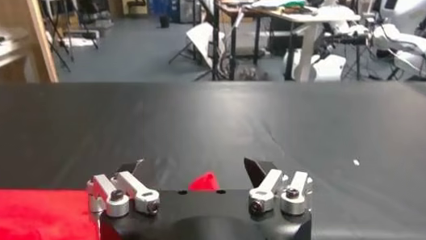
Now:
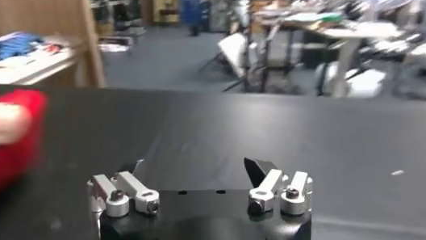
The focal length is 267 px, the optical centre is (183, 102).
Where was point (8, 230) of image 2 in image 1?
out of view
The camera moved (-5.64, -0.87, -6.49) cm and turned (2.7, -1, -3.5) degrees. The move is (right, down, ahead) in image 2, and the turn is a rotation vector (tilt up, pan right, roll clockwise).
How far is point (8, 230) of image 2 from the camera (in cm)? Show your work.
Match in image 1: out of view, so can't triangulate
Estimated depth ≈ 28.9 cm
